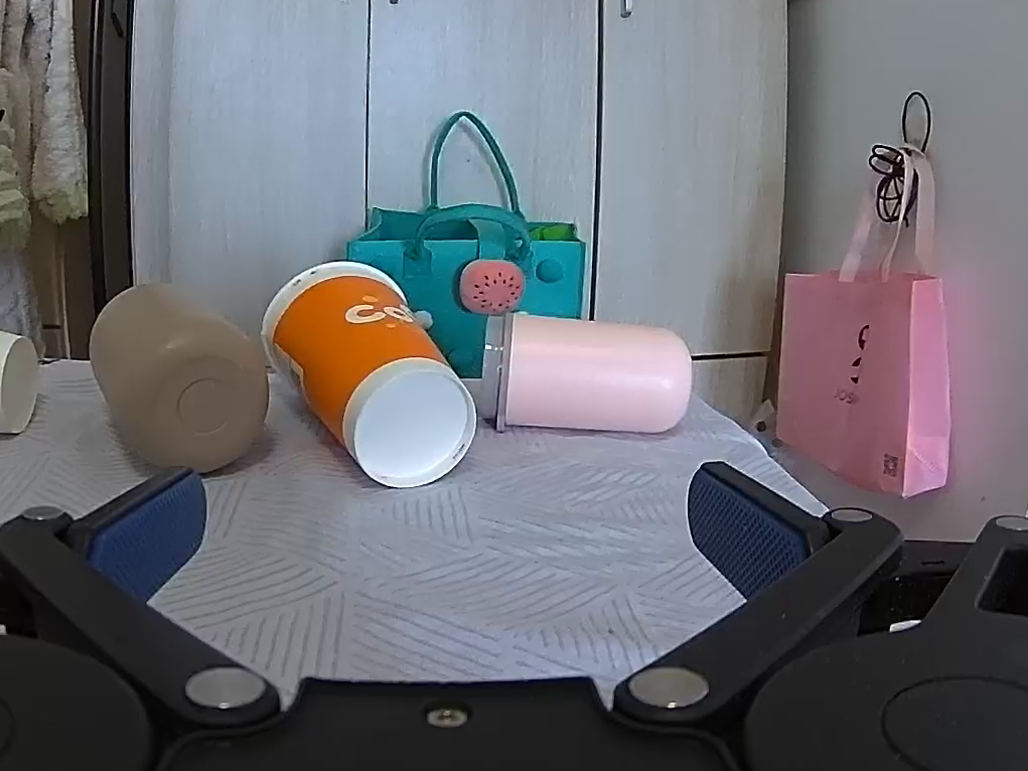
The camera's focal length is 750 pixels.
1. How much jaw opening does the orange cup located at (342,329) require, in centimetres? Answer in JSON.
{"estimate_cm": 6.5}
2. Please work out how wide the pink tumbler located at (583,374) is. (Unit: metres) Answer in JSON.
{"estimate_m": 0.058}
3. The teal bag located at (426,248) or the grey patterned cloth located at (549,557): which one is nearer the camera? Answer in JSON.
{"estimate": "grey patterned cloth"}
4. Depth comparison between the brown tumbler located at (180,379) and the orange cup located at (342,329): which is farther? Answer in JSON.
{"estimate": "orange cup"}
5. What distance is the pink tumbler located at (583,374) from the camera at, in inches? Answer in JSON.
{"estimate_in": 15.2}
